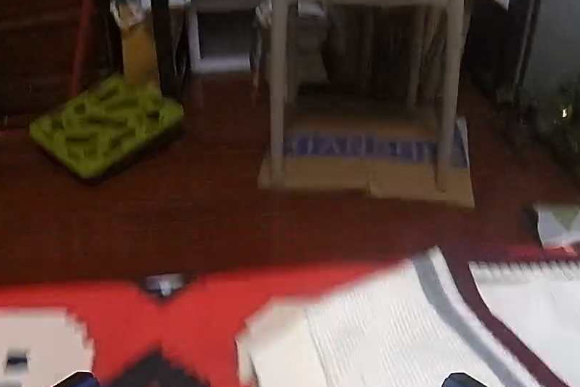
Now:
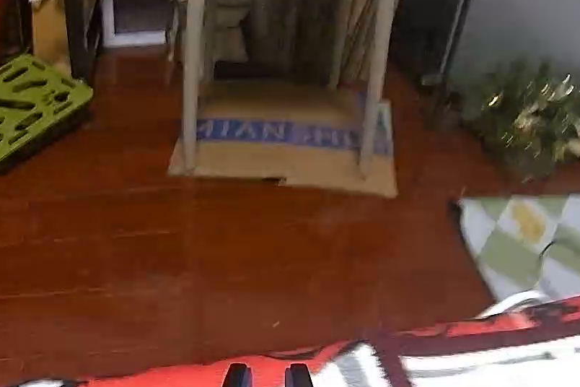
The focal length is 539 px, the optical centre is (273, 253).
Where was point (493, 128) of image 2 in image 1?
[565, 140]
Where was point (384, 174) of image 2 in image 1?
[462, 185]
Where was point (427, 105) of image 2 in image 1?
[502, 120]
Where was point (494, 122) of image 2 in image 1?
[566, 134]
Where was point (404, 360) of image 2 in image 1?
[471, 265]
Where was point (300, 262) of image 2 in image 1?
hidden
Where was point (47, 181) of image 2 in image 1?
[140, 193]
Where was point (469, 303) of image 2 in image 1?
hidden
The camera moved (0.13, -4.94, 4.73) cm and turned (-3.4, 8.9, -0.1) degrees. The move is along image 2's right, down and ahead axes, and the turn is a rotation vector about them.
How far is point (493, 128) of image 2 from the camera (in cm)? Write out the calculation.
Match in image 1: (565, 140)
Lens distortion: too large to triangulate
Estimated depth ≈ 120.1 cm
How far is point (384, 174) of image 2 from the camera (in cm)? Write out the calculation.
Match in image 1: (462, 185)
Lens distortion: too large to triangulate
Estimated depth ≈ 112.4 cm
